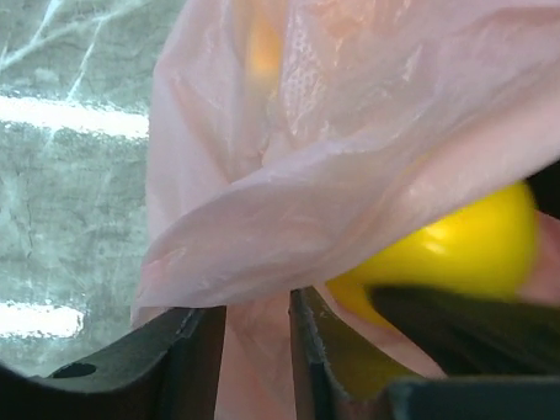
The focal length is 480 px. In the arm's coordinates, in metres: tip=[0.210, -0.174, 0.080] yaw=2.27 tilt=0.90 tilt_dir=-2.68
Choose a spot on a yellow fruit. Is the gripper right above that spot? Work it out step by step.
Yellow fruit: at (476, 251)
Spot straight below the gripper: (257, 284)
Offset right in the image ≈ 0.068 m
Offset up in the image ≈ 0.011 m
Image right, in the arm's axes = (cos(yaw), sin(yaw)) = (cos(2.27), sin(2.27)) = (-0.644, 0.765)
Image up, in the arm's axes = (-sin(yaw), cos(yaw)) = (-0.765, -0.644)
Move = offset right * image right + offset up * image up = 0.068 * (-0.644, 0.765) + 0.011 * (-0.765, -0.644) = (-0.052, 0.045) m
New position = tip + move = (0.210, -0.174) + (-0.052, 0.045) = (0.158, -0.129) m
Distance to move = sqrt((-0.052)^2 + 0.045^2) = 0.069 m
Lined up (within 0.02 m)? 0.069 >= 0.02, so no
